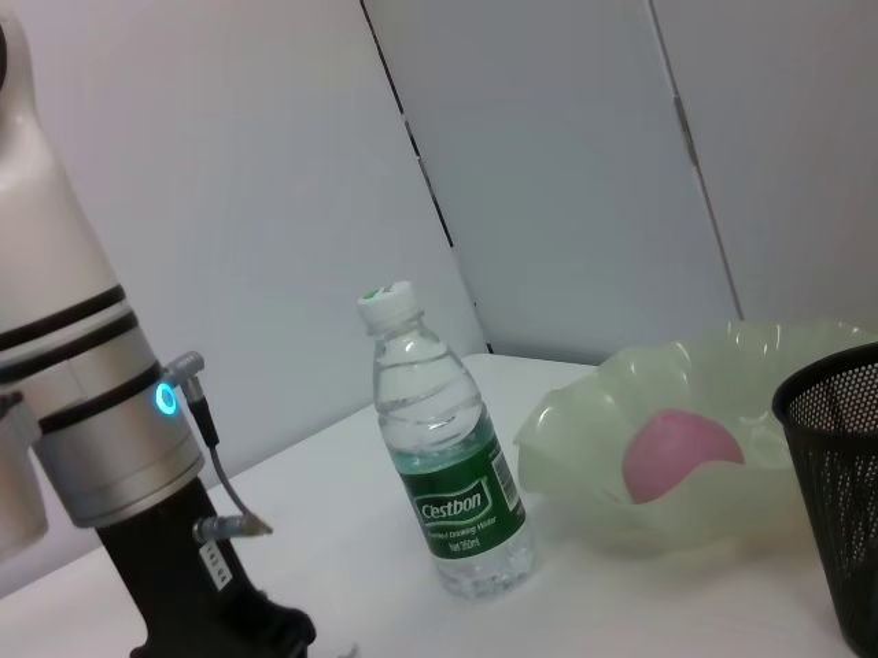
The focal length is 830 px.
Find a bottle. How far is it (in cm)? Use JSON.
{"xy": [446, 468], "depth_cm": 44.2}
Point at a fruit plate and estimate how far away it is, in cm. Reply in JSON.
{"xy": [768, 357], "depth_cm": 54.1}
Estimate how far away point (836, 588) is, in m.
0.326
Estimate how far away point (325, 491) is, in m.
0.703
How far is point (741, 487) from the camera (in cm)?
38.4
